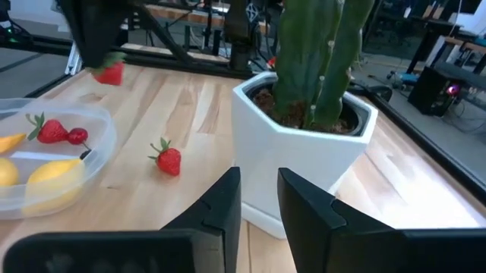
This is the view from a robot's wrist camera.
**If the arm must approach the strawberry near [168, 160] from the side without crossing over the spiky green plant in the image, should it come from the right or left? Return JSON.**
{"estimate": "left"}

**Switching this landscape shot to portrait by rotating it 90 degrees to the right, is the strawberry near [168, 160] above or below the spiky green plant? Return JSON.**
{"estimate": "above"}

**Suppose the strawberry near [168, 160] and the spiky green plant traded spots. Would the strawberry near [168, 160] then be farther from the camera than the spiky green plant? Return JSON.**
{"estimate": "no"}

